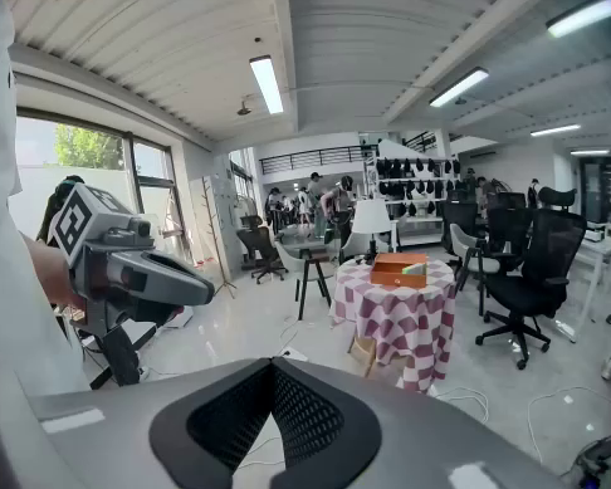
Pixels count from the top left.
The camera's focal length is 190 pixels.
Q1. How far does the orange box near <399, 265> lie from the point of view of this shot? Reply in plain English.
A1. The z-distance from the camera to the orange box near <399, 265> is 0.89 metres.

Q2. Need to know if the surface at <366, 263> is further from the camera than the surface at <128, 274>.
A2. Yes

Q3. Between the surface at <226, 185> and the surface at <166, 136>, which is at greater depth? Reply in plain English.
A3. Checking the surface at <226, 185> against the surface at <166, 136>, the farther from the camera turns out to be the surface at <226, 185>.

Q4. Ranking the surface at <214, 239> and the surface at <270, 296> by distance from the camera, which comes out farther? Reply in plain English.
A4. Between the surface at <214, 239> and the surface at <270, 296>, the more distant from the lens is the surface at <214, 239>.

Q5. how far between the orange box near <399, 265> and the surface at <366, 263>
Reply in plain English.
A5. The distance of the orange box near <399, 265> from the surface at <366, 263> is about 0.25 metres.

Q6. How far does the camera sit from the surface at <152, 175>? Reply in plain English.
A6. The depth of the surface at <152, 175> is 2.37 metres.

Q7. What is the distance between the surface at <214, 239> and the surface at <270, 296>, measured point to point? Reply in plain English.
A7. Between the surface at <214, 239> and the surface at <270, 296>, the distance is 1.45 metres.

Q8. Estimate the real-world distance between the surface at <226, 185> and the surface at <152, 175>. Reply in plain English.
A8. The Euclidean distance from the surface at <226, 185> to the surface at <152, 175> measures 1.43 metres.

